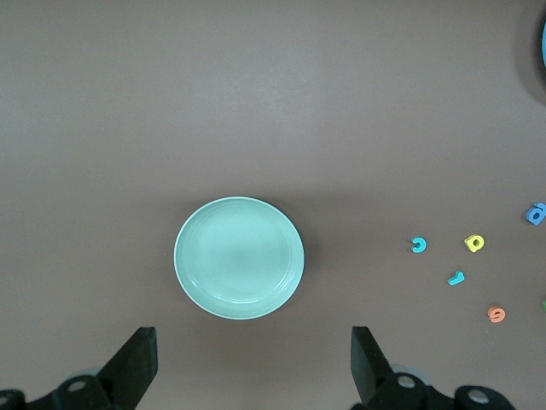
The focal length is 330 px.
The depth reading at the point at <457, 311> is 22 inches.
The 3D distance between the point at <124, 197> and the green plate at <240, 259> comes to 8 inches.
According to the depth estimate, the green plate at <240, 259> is 21 inches from the camera.
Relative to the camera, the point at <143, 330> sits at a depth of 6 inches.
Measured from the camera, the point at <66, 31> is 18 inches away.
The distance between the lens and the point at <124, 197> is 20 inches.
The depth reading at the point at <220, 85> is 19 inches.
